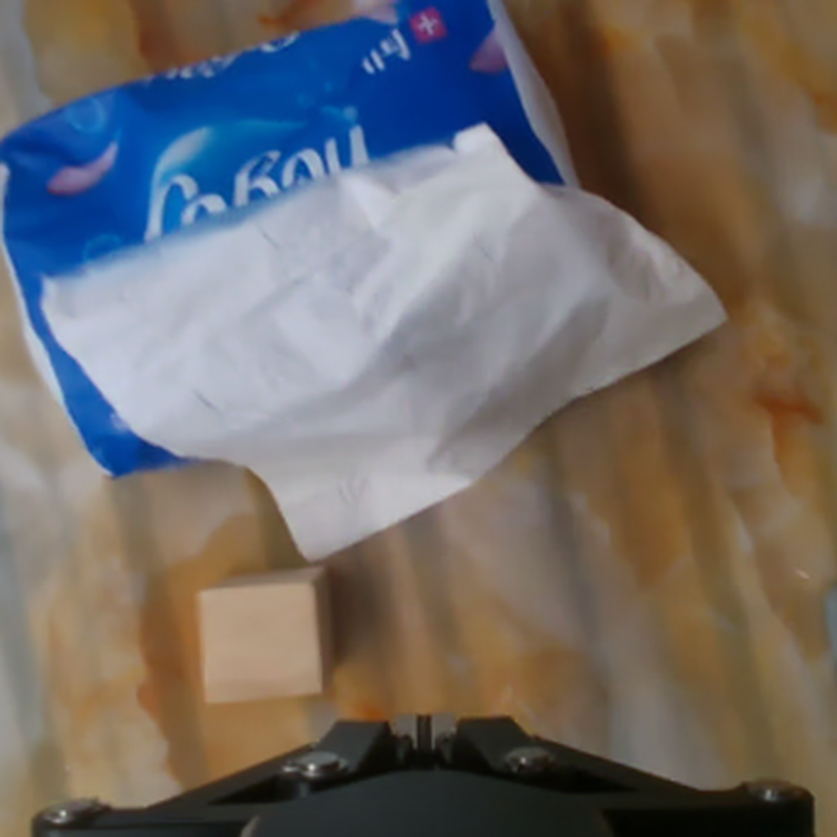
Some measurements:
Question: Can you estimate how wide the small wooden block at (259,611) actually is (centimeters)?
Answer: 3.3 cm, roughly.

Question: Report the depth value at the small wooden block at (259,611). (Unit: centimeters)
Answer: The small wooden block at (259,611) sits about 28.7 cm away.

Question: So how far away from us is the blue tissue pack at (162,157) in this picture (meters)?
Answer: 0.269 m, roughly.

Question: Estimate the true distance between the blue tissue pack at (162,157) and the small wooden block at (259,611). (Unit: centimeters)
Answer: Looks like 11.7 cm.

